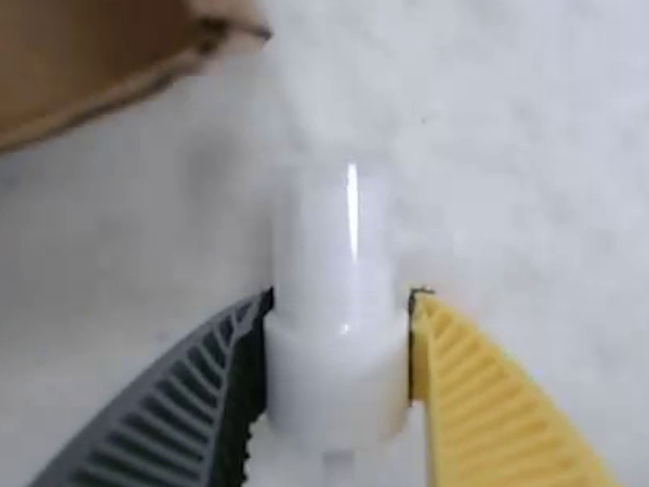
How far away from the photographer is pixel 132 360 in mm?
161

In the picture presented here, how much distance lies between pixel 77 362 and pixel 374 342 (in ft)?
0.26

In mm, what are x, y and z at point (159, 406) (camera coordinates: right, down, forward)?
(-23, 23, 105)

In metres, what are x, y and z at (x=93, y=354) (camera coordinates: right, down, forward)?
(-0.050, 0.024, 0.161)

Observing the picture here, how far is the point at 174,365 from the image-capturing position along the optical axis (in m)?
0.11

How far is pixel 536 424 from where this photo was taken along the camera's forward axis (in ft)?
0.32

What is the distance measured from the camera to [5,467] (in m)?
0.17

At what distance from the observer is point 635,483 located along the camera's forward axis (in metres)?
0.15

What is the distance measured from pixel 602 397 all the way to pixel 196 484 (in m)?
0.10

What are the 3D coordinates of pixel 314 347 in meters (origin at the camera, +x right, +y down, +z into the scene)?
(-0.002, 0.016, 0.113)

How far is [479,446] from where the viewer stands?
0.317ft

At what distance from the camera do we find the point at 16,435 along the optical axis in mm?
165

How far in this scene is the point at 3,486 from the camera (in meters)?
0.17

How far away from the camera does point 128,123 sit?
0.15 m
